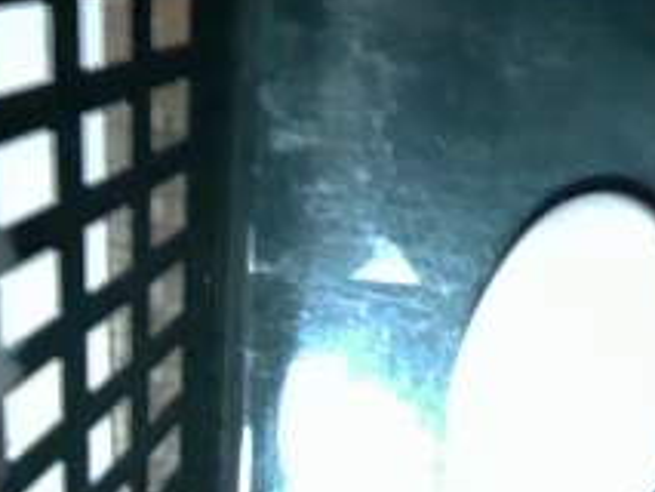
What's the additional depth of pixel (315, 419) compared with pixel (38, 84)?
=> Pixel (315, 419) is 6.2 cm farther back.
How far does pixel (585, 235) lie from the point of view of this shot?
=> Looks like 14.3 cm.
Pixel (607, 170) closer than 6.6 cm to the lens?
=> Nope.
